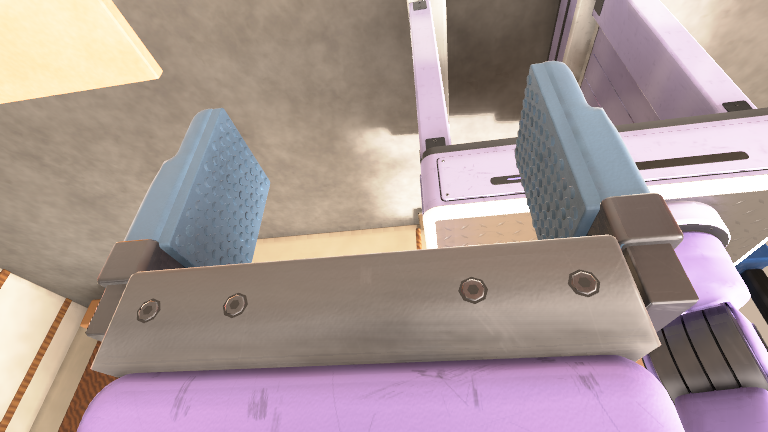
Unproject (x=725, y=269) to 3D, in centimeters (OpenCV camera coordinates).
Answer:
(45.0, 7.0, 48.8)

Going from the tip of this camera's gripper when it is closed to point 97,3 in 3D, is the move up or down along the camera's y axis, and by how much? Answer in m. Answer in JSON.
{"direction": "up", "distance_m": 0.136}

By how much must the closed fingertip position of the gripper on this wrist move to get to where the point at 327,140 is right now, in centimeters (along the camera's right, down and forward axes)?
(-26.0, -32.0, 158.6)

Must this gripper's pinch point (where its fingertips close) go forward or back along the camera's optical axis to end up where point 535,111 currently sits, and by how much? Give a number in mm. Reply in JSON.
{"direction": "back", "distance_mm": 23}

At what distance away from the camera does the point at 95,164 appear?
1844 millimetres

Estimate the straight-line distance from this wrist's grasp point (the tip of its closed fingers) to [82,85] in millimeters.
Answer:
370

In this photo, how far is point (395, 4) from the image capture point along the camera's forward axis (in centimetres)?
122.2

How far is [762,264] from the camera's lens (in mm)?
1796

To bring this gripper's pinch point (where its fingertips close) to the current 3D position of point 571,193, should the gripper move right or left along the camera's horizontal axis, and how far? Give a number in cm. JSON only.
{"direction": "right", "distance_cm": 4.4}

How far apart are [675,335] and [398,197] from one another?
162.8cm

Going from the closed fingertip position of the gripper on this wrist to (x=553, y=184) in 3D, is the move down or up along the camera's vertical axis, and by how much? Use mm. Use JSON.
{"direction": "down", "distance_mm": 21}

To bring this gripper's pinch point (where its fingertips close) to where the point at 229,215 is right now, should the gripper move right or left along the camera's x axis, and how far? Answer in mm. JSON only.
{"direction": "left", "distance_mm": 47}

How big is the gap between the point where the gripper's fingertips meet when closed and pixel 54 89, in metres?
0.394

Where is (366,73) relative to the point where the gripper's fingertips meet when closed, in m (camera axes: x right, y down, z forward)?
(-0.066, -0.521, 1.302)

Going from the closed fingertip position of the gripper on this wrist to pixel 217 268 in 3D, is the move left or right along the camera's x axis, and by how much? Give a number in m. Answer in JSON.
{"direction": "left", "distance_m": 0.032}

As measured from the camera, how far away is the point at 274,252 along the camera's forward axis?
2325mm

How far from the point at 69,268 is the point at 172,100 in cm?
209.9

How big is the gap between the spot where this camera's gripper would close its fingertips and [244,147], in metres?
0.048

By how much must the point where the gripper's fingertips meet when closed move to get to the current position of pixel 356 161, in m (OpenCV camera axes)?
(-0.134, -0.240, 1.699)

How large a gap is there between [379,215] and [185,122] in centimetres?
110.1
